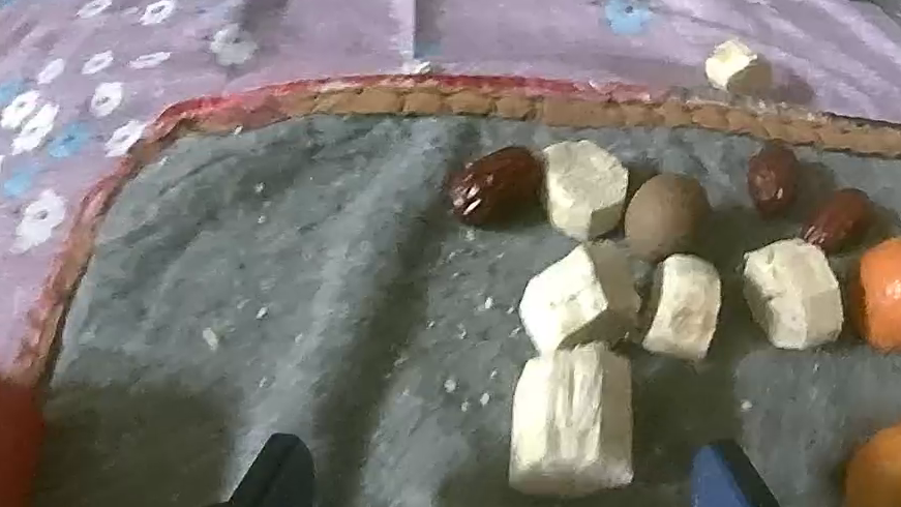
(1) How wide is the pale block at (572, 420) where the fingers would close on it?
a. 0.096 m
b. 0.026 m
c. 0.184 m
d. 0.050 m
Solution: b
(2) How far away from the viewer does the pale block at (572, 420) sit?
a. 0.130 m
b. 0.199 m
Solution: a
